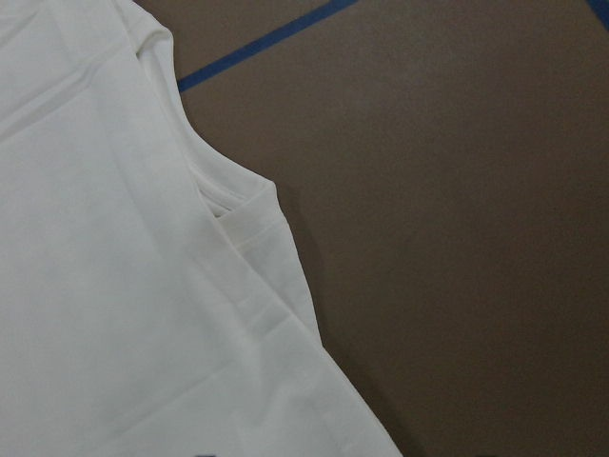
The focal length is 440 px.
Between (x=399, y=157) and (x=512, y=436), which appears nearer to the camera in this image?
(x=512, y=436)

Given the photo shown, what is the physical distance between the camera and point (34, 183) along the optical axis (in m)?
0.308

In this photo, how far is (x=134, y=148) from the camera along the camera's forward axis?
0.958 ft

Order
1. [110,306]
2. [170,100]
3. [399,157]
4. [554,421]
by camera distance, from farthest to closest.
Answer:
1. [170,100]
2. [110,306]
3. [399,157]
4. [554,421]

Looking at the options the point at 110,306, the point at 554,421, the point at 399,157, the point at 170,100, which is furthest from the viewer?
the point at 170,100

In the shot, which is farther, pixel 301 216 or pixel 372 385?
pixel 301 216

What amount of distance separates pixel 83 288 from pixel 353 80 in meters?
0.217

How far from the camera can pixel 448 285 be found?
0.234 m

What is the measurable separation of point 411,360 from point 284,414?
74mm

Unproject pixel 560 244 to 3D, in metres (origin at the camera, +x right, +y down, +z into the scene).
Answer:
(0.131, 0.009, 0.226)

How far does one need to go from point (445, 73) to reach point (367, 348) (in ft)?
0.543

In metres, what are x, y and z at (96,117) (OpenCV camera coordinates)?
(-0.147, -0.077, 0.308)

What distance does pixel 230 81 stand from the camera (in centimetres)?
29.4

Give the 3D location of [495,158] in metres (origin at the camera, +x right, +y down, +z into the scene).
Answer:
(0.105, -0.038, 0.243)

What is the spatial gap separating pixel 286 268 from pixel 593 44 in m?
0.213

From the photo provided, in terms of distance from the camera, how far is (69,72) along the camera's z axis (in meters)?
0.324

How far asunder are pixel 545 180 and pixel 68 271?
293 millimetres

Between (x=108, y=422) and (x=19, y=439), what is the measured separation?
6.3 centimetres

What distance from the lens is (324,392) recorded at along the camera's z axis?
0.771ft

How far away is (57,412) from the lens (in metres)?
0.268

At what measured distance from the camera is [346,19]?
11.17 inches

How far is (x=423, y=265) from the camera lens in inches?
9.42

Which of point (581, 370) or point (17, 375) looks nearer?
point (581, 370)
